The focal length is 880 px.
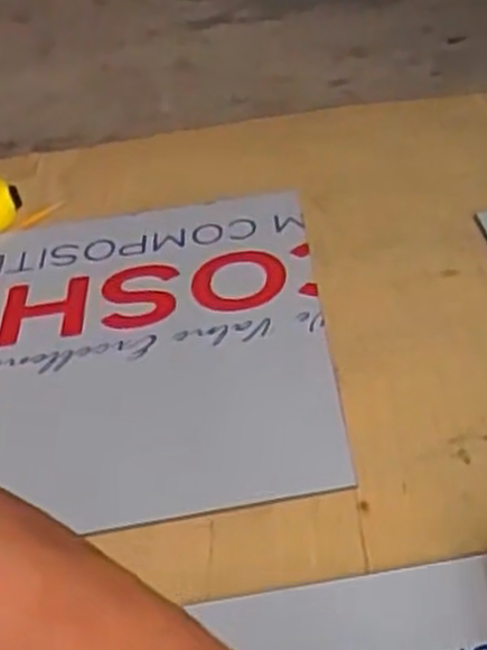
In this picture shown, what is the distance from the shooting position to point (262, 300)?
69.6cm

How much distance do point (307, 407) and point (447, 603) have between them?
17.4 centimetres

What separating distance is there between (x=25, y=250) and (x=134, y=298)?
0.135 m

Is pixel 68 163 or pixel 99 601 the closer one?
pixel 99 601

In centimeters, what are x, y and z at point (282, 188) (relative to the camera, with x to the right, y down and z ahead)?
(3.8, -13.0, 83.0)

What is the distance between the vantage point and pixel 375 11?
3.972ft

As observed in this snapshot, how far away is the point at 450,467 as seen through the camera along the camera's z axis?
0.543 m

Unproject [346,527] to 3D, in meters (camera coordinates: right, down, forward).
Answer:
(0.062, 0.120, 0.525)

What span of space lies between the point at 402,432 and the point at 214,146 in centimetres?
46.5

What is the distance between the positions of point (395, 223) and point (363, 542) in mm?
324

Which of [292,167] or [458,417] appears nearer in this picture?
[458,417]

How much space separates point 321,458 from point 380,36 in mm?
737

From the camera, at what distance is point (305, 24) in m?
1.197

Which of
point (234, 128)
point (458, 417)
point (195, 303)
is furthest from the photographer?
point (234, 128)

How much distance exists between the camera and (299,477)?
1.817 ft

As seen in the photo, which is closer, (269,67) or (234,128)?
(234,128)

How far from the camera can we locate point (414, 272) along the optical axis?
2.305 feet

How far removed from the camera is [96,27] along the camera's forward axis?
4.310 feet

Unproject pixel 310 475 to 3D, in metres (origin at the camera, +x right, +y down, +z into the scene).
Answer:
(0.043, 0.094, 0.554)

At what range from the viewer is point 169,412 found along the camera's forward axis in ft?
2.042

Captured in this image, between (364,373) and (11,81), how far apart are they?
78.7 centimetres

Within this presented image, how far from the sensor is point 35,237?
2.706 feet

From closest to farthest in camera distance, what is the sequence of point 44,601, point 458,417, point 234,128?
1. point 44,601
2. point 458,417
3. point 234,128
